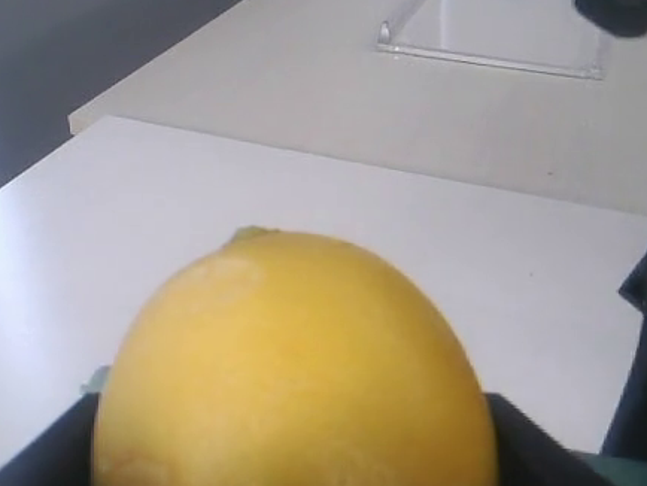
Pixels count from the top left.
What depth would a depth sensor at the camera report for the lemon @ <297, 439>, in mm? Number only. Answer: 81
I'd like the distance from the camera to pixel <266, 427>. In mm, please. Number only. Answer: 82
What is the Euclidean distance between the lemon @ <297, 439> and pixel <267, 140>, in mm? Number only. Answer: 770
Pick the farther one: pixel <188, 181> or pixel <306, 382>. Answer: pixel <188, 181>
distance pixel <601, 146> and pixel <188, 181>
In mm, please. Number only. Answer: 448
